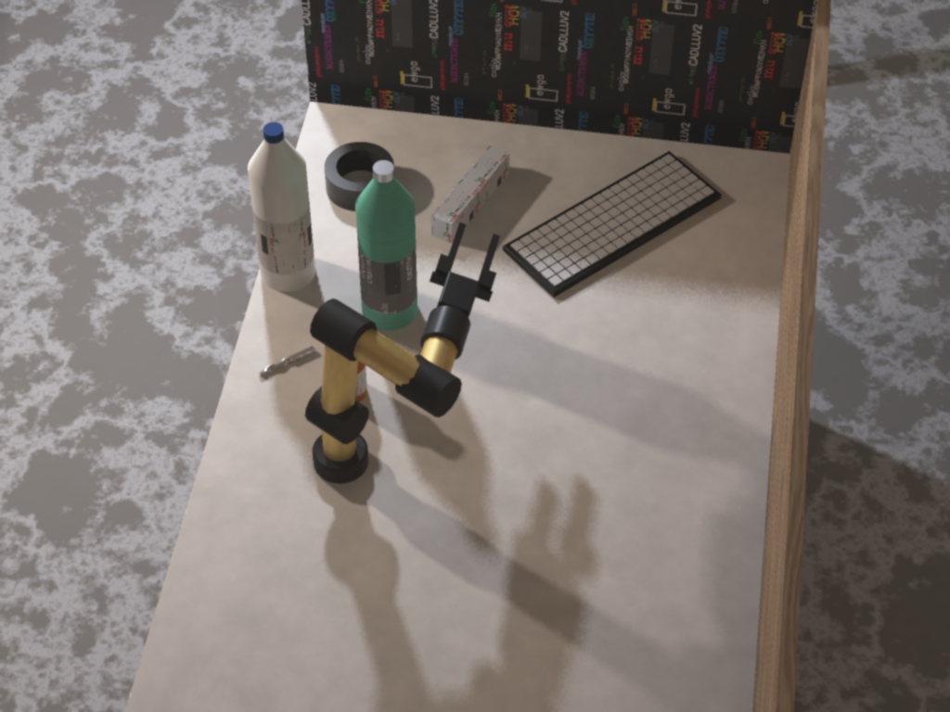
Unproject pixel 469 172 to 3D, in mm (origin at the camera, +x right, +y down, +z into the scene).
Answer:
(-8, -300, 3141)

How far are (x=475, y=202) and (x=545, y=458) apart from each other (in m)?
0.508

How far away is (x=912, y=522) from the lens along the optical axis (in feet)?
11.892

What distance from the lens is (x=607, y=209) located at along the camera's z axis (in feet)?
10.270

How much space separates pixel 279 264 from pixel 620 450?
0.609 meters

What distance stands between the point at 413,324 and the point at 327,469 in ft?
1.080

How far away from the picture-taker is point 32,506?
363.9cm

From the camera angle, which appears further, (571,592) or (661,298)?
(661,298)

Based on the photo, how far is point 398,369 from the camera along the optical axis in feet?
8.507

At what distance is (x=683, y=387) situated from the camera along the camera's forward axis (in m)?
2.914

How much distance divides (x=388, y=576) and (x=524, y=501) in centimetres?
23.3

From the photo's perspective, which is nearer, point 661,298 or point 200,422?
point 661,298

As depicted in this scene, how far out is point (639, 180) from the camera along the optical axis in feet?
10.413

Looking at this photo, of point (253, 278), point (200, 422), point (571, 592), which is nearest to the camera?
point (571, 592)

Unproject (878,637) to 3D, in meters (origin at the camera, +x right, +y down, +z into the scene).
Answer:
(0.727, 0.508, 3.463)

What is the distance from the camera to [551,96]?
3.271m

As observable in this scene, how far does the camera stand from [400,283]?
290.6 cm

